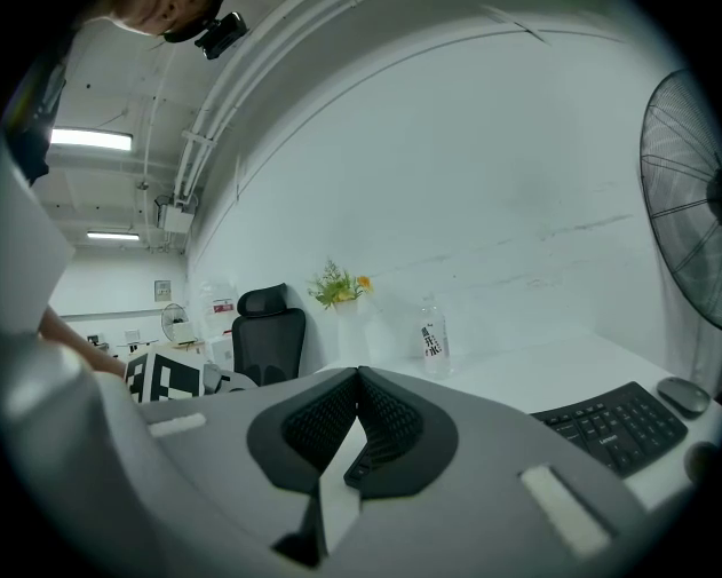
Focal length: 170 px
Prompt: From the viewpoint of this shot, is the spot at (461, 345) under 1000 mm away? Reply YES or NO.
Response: YES

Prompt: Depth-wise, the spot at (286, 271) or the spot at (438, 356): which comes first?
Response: The spot at (438, 356)

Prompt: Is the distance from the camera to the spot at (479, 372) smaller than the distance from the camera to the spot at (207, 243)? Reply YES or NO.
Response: YES

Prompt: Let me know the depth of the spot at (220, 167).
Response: About 1823 mm

